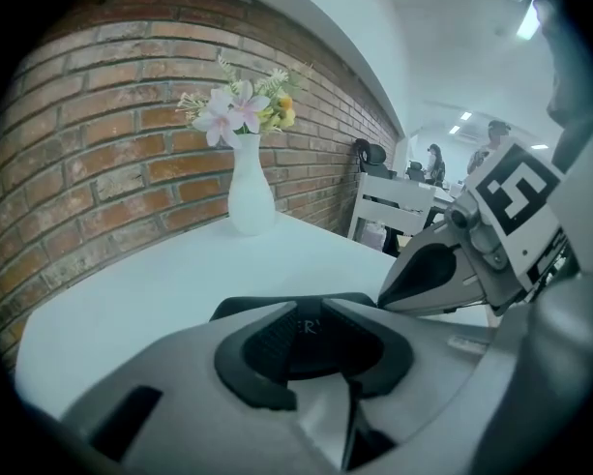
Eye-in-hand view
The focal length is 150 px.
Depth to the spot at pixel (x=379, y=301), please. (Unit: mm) 144 mm.
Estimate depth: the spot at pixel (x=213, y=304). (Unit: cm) 17.1 cm.
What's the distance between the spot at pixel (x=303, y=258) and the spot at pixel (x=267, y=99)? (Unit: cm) 26.1 cm.
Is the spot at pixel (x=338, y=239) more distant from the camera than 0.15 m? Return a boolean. True
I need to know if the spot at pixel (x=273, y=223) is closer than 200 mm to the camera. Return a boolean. False
